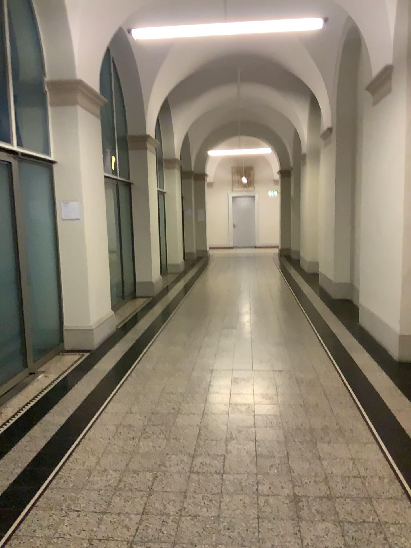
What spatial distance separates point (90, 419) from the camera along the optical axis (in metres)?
3.46

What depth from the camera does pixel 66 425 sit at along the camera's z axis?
3.37 metres

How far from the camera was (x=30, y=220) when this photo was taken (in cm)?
481

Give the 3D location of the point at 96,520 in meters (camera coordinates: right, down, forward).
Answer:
(-0.56, 1.29, 2.34)

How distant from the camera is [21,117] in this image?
450 cm

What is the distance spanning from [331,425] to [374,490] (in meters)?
0.74

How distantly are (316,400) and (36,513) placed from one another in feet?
7.30

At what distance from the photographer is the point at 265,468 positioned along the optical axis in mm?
2740

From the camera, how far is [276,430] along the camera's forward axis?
3.21 meters

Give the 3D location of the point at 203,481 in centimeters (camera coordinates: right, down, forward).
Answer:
(-1, 123, 263)

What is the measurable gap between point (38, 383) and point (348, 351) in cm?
314

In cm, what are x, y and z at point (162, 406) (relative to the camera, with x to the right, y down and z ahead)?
(-34, 111, 366)

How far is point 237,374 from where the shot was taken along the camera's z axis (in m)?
4.35

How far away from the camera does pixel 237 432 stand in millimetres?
3201

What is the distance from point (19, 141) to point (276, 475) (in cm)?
376

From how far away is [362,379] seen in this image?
408 centimetres

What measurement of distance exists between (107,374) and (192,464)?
187cm
